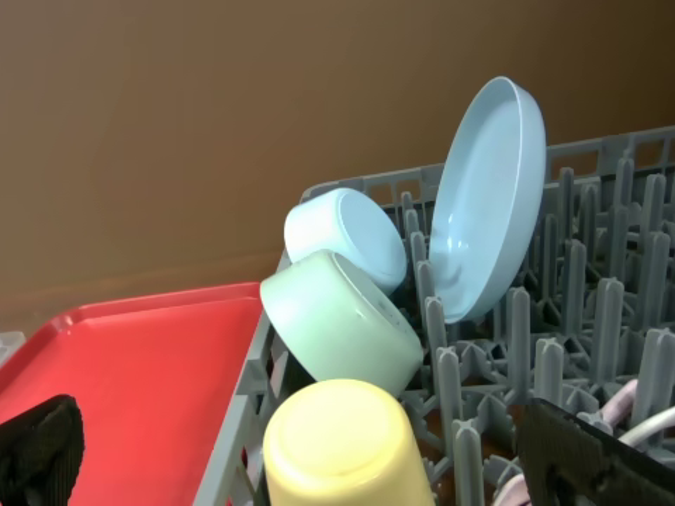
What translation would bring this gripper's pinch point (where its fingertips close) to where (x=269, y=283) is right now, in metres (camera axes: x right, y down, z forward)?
(-0.035, -0.016, 0.191)

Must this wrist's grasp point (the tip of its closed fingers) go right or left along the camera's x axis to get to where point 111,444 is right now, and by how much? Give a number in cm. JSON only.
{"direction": "left", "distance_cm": 17.2}

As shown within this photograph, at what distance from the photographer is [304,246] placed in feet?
1.19

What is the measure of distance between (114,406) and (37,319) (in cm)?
27.4

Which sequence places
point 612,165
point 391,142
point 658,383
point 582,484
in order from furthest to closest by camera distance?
point 391,142 > point 612,165 > point 658,383 > point 582,484

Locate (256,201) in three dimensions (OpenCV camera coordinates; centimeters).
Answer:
(-11.1, -7.0, 61.6)

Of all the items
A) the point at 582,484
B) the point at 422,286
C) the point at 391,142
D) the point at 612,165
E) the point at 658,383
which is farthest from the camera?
the point at 391,142

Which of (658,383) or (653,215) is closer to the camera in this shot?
(658,383)

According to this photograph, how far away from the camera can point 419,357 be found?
0.28 meters

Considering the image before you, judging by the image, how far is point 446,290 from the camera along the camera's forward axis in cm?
41.1

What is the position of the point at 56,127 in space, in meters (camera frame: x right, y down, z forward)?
(-0.369, -0.166, 0.567)

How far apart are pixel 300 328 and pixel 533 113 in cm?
19.4

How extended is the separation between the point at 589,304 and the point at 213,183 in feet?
1.48

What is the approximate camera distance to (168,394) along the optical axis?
39.5cm

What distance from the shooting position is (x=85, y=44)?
1.726ft

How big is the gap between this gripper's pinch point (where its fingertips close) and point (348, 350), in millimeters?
158

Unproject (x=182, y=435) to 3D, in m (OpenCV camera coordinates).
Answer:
(-0.122, 0.143, 0.349)

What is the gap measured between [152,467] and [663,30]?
679 millimetres

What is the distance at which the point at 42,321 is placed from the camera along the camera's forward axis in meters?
0.57

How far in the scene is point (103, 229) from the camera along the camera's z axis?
0.63 meters

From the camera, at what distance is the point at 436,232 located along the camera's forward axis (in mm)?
450

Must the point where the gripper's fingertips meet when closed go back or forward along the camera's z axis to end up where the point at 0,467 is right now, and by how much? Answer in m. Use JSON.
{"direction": "back", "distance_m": 0.029}

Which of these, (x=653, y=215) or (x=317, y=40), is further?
(x=317, y=40)

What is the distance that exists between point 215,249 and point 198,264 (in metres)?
0.03

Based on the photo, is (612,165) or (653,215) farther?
(612,165)

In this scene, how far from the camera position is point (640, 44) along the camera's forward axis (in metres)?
0.55

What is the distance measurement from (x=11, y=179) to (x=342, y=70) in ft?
1.56
